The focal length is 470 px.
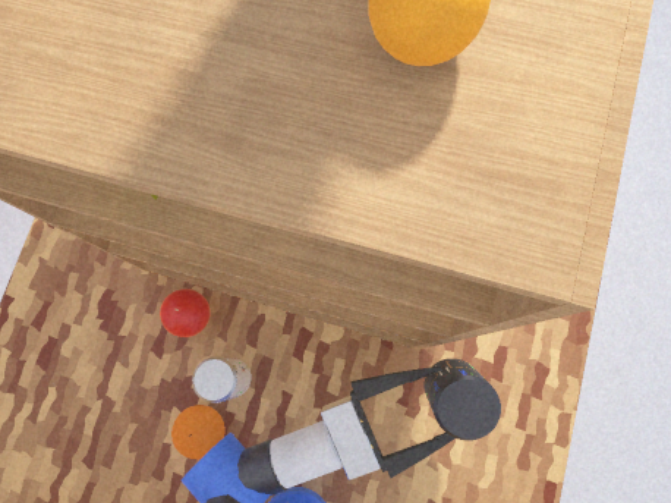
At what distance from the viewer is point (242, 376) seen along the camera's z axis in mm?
713

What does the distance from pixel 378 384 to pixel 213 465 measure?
0.228 metres

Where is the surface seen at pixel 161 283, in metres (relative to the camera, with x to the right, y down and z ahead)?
(-0.311, 0.059, 0.828)

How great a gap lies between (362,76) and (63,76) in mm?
181

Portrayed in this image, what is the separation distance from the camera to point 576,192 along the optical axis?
26.8cm

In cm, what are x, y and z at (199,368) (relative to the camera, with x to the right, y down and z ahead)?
(-19.9, 17.2, 67.3)

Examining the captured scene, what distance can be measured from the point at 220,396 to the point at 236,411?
0.413ft

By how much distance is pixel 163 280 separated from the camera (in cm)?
82.9

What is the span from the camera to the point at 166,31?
295mm

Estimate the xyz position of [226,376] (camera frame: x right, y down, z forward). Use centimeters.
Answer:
(-16.0, 18.1, 67.1)

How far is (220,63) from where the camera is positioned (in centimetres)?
28.9

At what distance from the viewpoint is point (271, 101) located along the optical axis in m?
0.283

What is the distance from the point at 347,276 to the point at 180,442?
18.52 inches

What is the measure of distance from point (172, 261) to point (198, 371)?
6.49 inches

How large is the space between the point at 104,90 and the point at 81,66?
23mm

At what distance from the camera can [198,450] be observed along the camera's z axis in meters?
0.695

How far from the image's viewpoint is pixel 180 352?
2.619ft

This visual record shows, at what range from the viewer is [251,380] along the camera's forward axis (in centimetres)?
78.7
